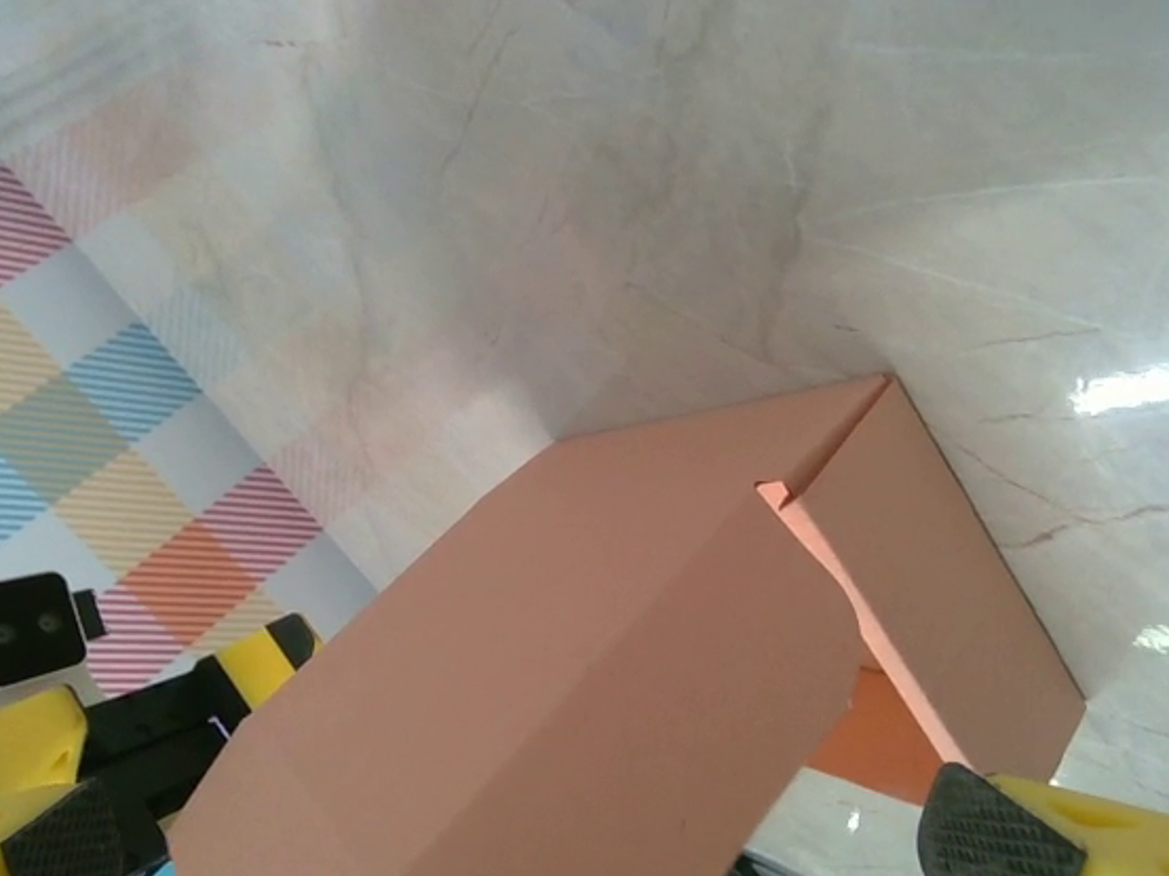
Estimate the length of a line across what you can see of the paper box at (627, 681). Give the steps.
Physical span ≈ 21.0 cm
Endpoints: (177, 867), (985, 535)
Apparent span = √((985 − 177)² + (867 − 535)²) = 874 px
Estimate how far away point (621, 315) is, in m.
0.227
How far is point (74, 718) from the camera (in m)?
0.242
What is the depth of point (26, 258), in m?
0.738
